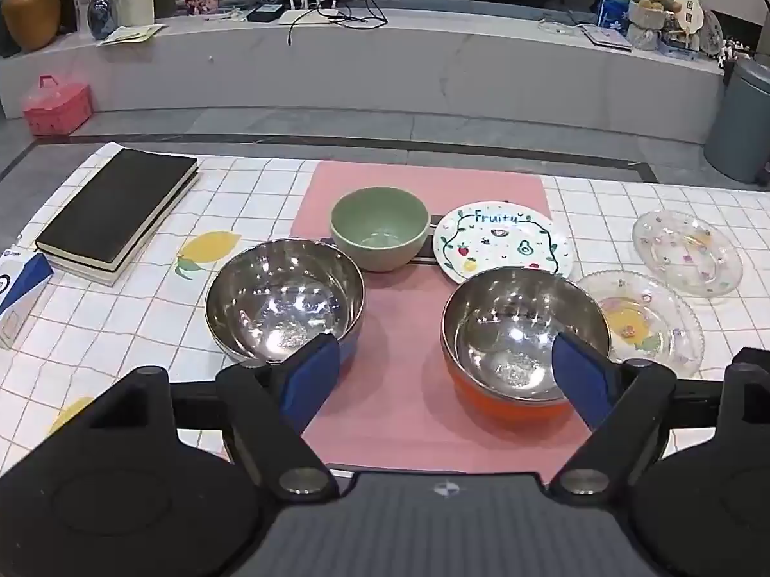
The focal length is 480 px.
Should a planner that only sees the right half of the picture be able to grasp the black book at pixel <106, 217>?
no
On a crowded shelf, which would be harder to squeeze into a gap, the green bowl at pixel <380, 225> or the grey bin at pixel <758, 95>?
the grey bin
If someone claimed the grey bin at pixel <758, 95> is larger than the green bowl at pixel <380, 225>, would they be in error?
no
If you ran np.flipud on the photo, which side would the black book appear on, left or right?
left
